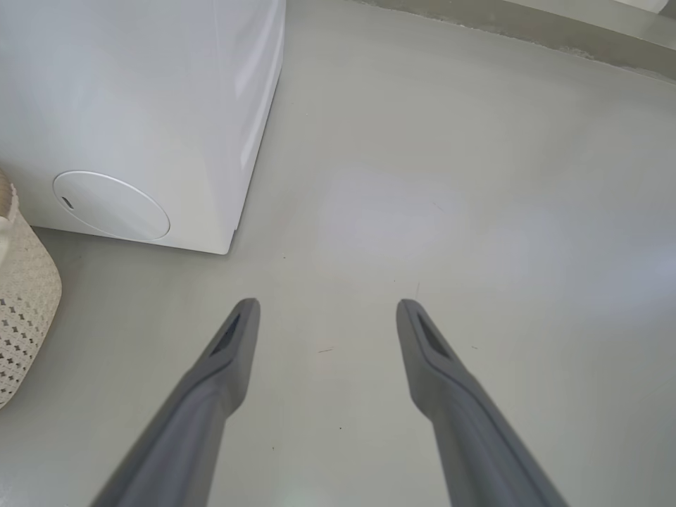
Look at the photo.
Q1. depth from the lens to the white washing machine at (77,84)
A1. 200 millimeters.

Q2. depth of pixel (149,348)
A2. 328 millimeters.

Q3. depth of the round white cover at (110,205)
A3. 305 millimeters.

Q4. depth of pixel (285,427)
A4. 313 millimeters.

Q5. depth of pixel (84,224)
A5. 334 millimeters.

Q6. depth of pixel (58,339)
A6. 315 millimeters.

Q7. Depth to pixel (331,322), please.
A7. 372 millimeters.

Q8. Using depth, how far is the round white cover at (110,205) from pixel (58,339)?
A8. 144 millimeters.

